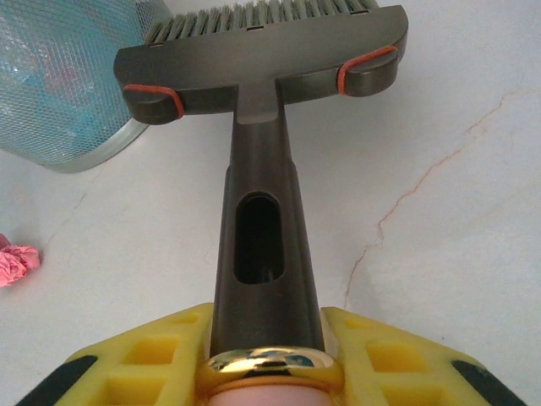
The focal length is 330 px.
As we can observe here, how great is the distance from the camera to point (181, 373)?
2.39 inches

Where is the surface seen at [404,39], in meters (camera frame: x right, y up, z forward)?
(0.057, 0.069, 0.139)

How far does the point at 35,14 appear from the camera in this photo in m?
0.210

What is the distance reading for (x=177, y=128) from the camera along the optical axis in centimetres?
29.0

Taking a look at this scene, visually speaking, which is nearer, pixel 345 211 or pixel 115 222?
pixel 345 211

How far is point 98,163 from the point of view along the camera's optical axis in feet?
1.028

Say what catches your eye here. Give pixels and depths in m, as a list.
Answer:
- dark brush [262, 51]: 0.145 m

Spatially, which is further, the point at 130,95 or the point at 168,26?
the point at 168,26

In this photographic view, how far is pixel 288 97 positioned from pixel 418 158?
96 millimetres

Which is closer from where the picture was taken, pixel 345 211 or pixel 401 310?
pixel 401 310

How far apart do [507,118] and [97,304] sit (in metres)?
0.292

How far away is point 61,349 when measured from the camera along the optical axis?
24.0cm

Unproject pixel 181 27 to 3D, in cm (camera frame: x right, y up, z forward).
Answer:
(-4.8, 9.6, 18.1)

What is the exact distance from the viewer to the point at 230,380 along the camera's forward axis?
0.062 meters

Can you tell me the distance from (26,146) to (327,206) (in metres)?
0.264

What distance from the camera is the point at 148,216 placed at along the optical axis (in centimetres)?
26.0

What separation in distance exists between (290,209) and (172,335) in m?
0.041

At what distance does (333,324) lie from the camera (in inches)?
3.24
